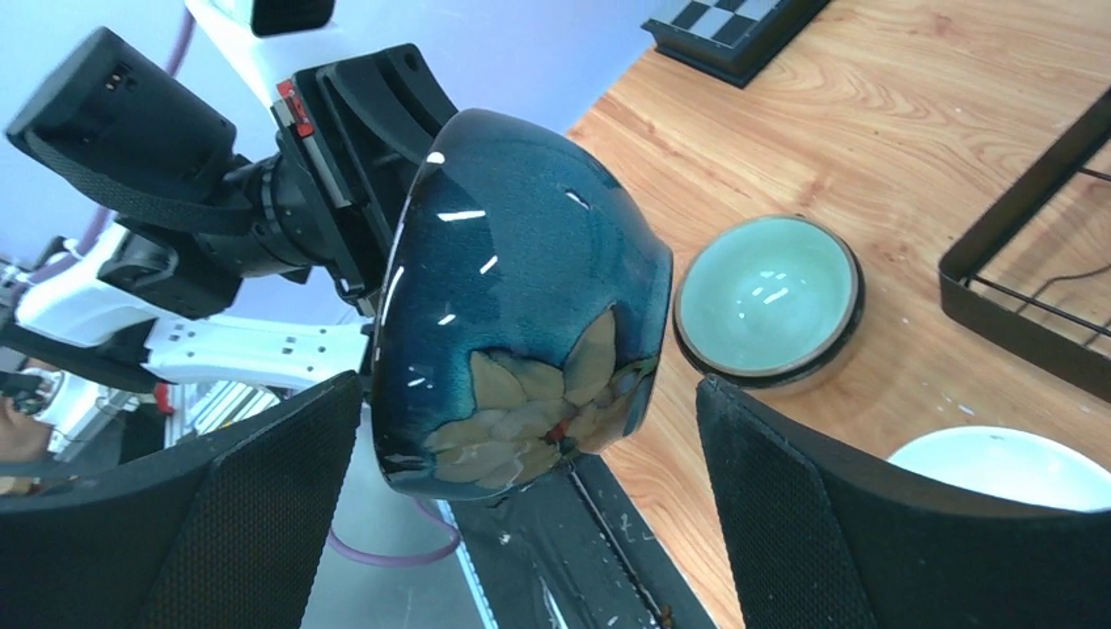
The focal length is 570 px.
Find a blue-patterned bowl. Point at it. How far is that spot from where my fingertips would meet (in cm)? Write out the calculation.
Where the fingertips would meet: at (527, 385), depth ≈ 14.9 cm
Blue-patterned bowl: at (526, 291), depth ≈ 12.8 cm
Forward = object depth - fingertip depth = 12.8 - 14.9 = -2.1 cm
Right of the fingertips ≈ 0.0 cm
Down from the fingertips ≈ -2.4 cm
Distance = sqrt(forward^2 + right^2 + down^2) = sqrt((-2.1)^2 + 0.0^2 + (-2.4)^2) = 3.2 cm
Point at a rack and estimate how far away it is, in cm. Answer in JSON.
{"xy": [1023, 269], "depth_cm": 36.3}
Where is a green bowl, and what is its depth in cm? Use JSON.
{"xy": [769, 291], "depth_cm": 41.7}
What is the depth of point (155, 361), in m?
0.470
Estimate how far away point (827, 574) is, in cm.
7.9
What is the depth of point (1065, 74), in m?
0.403
